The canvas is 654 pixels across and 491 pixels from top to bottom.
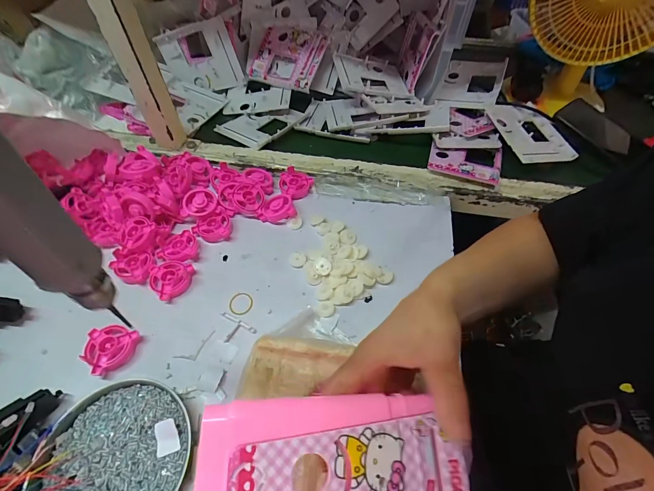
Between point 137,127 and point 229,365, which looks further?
point 137,127

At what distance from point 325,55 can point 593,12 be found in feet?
1.45

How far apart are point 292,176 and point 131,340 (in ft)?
1.04

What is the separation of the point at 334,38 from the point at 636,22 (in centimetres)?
47.9

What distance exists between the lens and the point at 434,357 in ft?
0.70

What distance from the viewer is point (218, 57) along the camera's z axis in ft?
2.13

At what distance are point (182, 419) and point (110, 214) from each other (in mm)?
296

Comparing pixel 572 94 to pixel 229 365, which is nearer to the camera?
pixel 229 365

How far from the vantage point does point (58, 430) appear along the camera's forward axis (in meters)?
0.30

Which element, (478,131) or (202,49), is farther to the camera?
(202,49)

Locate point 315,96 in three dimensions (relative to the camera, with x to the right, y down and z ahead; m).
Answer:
(-0.024, -0.313, 0.677)

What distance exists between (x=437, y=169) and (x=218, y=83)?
0.49 m

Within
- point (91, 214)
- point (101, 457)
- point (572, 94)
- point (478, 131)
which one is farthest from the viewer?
point (572, 94)

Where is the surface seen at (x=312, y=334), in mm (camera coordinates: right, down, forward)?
(-17, 102, 372)

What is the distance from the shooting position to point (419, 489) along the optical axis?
0.19 m

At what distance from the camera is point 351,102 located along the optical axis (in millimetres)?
643

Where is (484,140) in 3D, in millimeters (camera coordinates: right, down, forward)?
(269, -179, 547)

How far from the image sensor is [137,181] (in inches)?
18.63

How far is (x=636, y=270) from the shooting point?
0.32 metres

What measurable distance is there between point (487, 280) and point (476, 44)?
0.83 meters

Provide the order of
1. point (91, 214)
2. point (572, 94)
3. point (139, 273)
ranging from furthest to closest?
1. point (572, 94)
2. point (91, 214)
3. point (139, 273)

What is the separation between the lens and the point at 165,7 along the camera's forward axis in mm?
797

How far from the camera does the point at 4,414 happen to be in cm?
30.3
